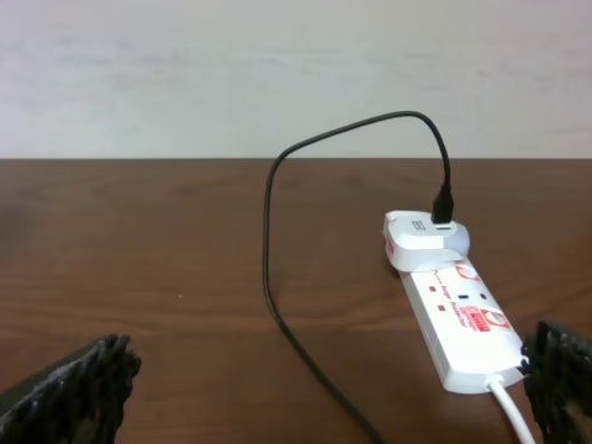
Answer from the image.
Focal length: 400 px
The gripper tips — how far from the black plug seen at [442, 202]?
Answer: 27.6 centimeters
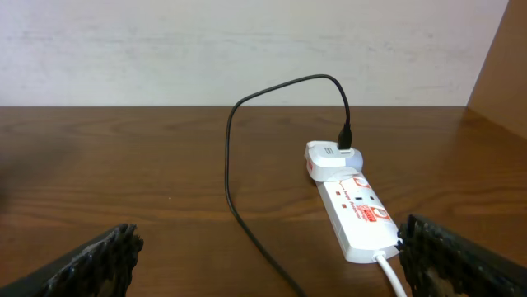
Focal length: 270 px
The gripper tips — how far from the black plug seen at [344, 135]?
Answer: 27.6 centimeters
